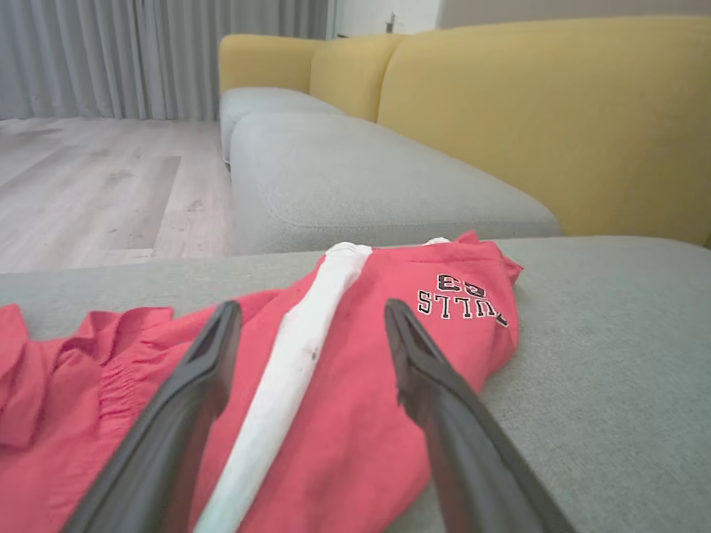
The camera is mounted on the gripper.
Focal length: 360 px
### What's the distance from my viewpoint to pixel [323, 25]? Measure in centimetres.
314.7 cm

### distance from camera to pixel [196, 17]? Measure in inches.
109.9 in

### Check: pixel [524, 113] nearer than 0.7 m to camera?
nope

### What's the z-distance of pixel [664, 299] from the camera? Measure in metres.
0.366 m

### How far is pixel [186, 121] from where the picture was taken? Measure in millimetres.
3020 mm

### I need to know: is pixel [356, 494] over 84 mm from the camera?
yep

